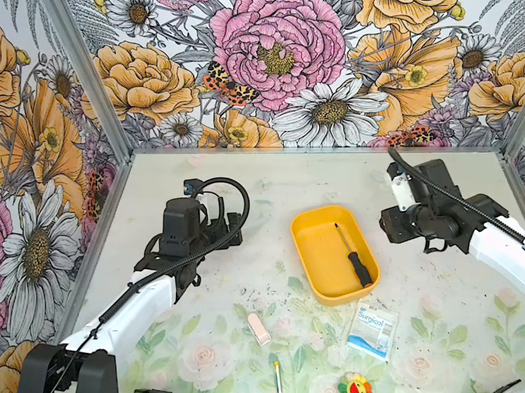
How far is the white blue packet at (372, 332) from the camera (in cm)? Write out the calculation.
Endpoints: (350, 326), (394, 338)
Real size ≈ 9.8 cm
Size in pixels = √((394 − 350)² + (338 − 326)²) = 46 px
Focal length ≈ 400 px
Depth = focal length × real size ÷ size in pixels = 400 × 9.8 ÷ 46 = 85.2 cm
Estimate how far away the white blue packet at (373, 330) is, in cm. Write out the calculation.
Endpoints: (367, 353), (379, 307)
Real size ≈ 10.3 cm
Size in pixels = √((379 − 367)² + (353 − 307)²) = 48 px
Depth = focal length × real size ÷ size in pixels = 400 × 10.3 ÷ 48 = 85.8 cm
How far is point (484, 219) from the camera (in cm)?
56.1
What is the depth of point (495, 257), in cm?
54.7
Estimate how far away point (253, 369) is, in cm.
83.3
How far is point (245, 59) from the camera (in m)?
1.044
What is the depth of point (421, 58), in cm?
103.9
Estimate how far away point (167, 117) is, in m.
1.188
